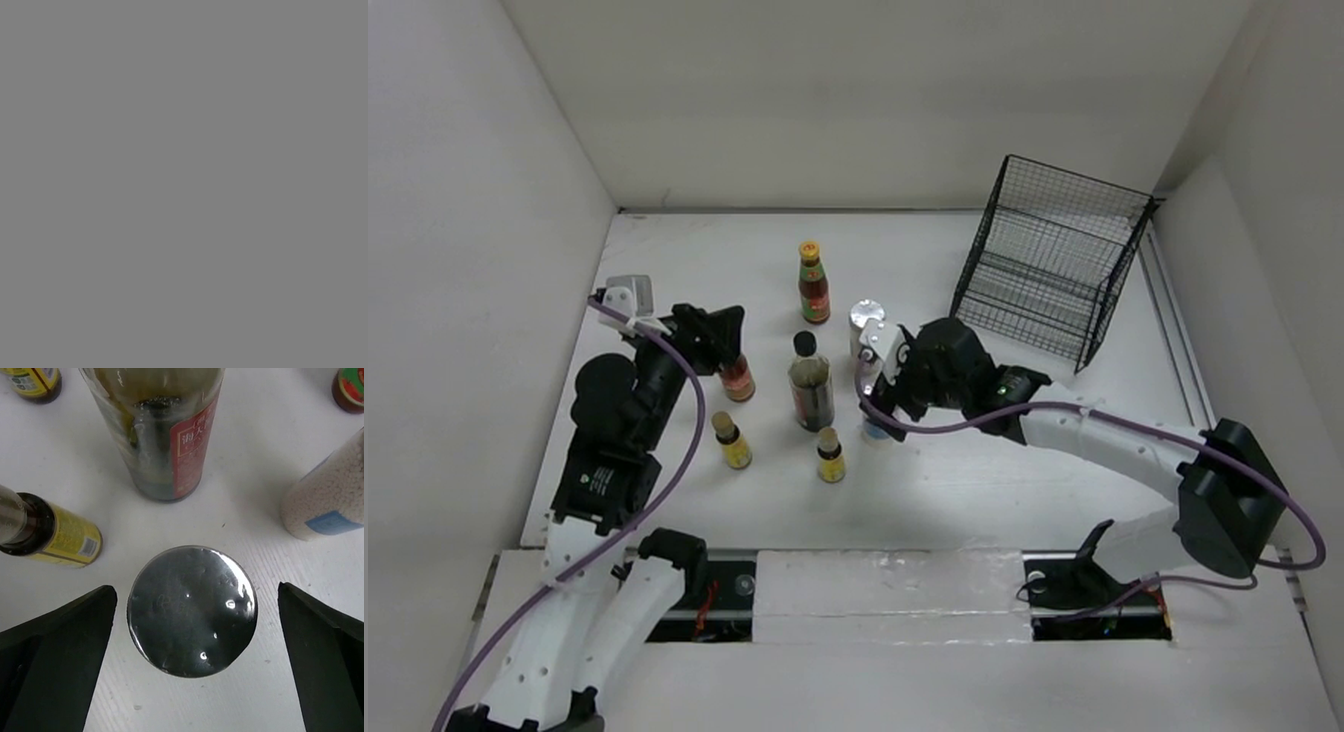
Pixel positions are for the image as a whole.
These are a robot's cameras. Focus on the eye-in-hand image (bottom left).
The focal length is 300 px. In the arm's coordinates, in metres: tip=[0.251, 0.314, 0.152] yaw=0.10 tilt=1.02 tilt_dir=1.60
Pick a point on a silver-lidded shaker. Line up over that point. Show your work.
Silver-lidded shaker: pixel (192, 622)
Where the gripper would land: (196, 591)
Offset right in the image ≈ -0.003 m
Offset up in the image ≈ -0.013 m
Image right, in the arm's axes = (cos(yaw), sin(yaw)) = (cos(0.10), sin(0.10)) = (0.995, 0.100)
Image up, in the arm's axes = (-sin(yaw), cos(yaw)) = (-0.100, 0.995)
Move = offset right × image right + offset up × image up = -0.003 × (0.995, 0.100) + (-0.013) × (-0.100, 0.995) = (-0.002, -0.013) m
Goal = tip + move = (0.251, 0.314) + (-0.002, -0.013) = (0.249, 0.301) m
Distance to move = √((-0.002)² + (-0.013)²) = 0.013 m
Already lined up (within 0.02 m)? 0.013 < 0.02, so yes
